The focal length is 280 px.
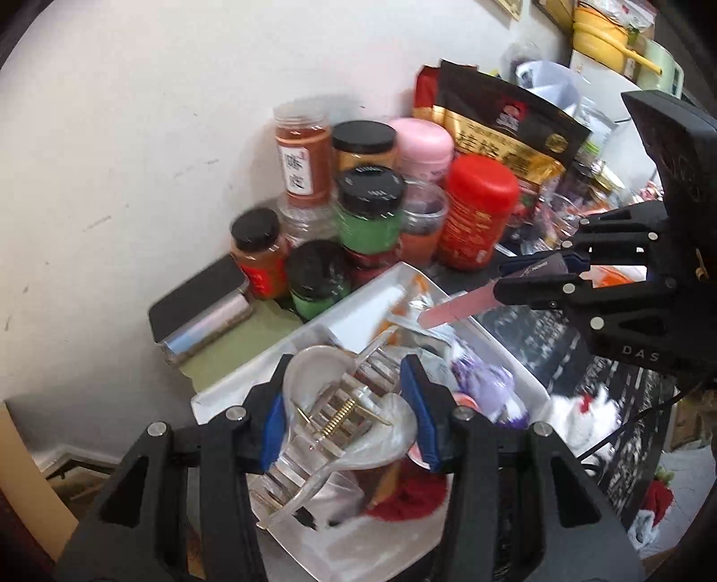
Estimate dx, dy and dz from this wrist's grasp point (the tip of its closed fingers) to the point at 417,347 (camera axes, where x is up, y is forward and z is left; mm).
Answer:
(-27, 142, -69)

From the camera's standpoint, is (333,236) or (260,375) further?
(333,236)

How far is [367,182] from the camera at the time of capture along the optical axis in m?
0.264

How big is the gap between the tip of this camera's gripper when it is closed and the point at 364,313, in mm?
222

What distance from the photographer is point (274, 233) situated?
0.988 ft

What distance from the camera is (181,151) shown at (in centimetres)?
21.4

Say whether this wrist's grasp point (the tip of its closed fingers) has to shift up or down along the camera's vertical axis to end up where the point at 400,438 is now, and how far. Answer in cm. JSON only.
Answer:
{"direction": "down", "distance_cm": 1.7}

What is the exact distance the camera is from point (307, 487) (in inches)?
3.36

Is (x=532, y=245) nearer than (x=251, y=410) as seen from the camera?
No

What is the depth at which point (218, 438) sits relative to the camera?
6.3 cm

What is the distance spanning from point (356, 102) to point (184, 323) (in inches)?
13.98

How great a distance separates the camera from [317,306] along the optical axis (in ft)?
1.033

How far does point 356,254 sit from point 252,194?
0.147 meters

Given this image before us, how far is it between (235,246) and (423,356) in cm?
24.1

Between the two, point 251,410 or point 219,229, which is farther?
point 219,229

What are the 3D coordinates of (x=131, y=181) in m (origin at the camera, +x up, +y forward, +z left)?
(0.104, 0.193, 0.216)

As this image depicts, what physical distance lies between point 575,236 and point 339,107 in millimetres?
307

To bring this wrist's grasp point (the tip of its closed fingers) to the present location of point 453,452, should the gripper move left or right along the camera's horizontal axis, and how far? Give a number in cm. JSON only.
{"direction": "right", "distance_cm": 3.0}

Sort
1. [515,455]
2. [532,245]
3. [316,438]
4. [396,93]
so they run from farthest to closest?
[532,245]
[396,93]
[316,438]
[515,455]

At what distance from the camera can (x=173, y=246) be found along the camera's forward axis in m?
0.274

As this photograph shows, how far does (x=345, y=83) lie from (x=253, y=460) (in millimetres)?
378

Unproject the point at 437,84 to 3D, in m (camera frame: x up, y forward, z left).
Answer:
(0.307, 0.320, -0.132)

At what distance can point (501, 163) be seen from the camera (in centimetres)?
33.5

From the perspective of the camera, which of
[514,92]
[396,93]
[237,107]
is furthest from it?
[396,93]

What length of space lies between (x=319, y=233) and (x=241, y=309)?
0.135 m

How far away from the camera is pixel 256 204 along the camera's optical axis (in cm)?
32.2

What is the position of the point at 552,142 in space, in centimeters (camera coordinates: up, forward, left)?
(21.1, 27.8, -29.5)
